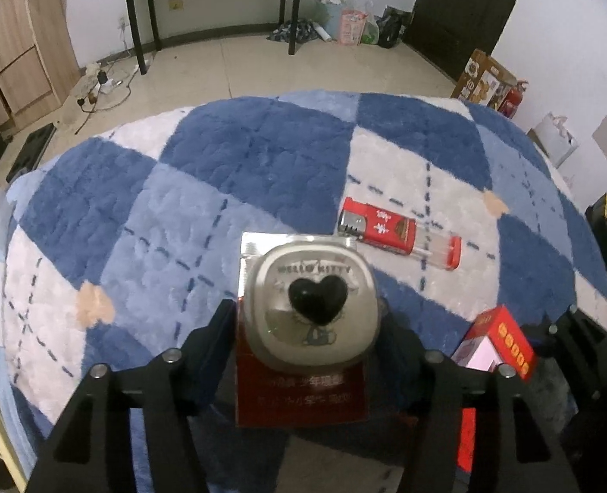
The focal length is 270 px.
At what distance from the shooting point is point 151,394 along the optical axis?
58 millimetres

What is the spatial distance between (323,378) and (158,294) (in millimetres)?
93

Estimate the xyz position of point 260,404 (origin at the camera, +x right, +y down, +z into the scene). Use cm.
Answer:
(-1.8, 6.8, 9.8)

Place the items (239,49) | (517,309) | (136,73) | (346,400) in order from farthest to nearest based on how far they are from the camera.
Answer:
(239,49) > (136,73) > (517,309) > (346,400)

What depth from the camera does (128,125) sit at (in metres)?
0.17

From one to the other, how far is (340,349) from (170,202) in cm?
12.7

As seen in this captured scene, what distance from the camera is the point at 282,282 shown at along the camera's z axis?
9.1 cm

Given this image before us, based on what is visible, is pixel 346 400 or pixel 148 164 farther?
pixel 148 164

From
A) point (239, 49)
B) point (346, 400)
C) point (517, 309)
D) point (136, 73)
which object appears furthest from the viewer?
point (239, 49)

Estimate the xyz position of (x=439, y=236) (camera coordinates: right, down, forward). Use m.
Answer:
(0.088, -0.006, 0.156)

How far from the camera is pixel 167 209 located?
0.473ft

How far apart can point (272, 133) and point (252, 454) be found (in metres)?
0.20

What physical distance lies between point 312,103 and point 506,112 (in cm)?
141.1

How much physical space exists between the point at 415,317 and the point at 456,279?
0.133 ft

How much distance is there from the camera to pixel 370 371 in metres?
0.12

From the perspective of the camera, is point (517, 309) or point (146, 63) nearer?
point (517, 309)

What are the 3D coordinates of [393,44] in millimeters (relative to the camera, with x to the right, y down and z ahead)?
(661, -1455, 1431)

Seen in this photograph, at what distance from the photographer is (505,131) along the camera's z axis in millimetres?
222

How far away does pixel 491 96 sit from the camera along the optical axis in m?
0.84

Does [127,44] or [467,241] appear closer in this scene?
[467,241]

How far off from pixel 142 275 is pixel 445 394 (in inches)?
5.86

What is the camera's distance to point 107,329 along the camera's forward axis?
112 mm

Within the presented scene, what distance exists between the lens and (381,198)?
164 mm
